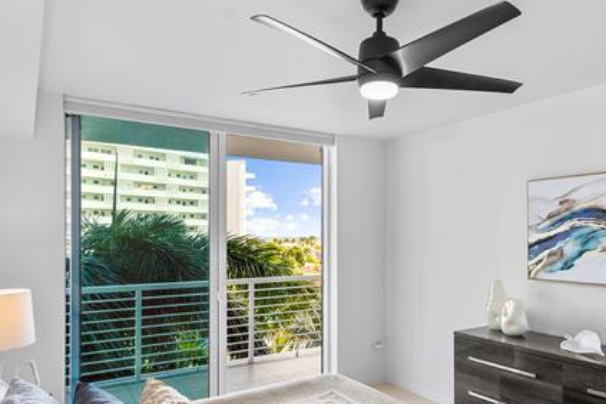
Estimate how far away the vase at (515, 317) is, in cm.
326.0
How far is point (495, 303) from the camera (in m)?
3.341
